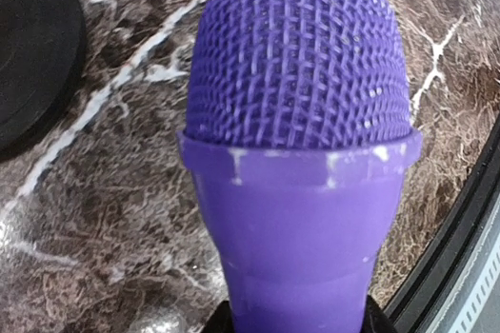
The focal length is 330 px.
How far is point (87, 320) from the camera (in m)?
0.115
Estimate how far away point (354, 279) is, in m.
0.060
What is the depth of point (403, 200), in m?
0.222
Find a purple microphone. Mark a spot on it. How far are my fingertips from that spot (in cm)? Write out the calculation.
Where the fingertips would meet: pixel (297, 312), depth ≈ 9.2 cm
Purple microphone: pixel (300, 143), depth ≈ 4.9 cm
Forward = object depth − fingertip depth = 4.9 − 9.2 = -4.3 cm
Right of the fingertips ≈ -0.1 cm
Down from the fingertips ≈ -5.3 cm
Straight-line distance = √(forward² + right² + down²) = √((-4.3)² + (-0.1)² + (-5.3)²) = 6.8 cm
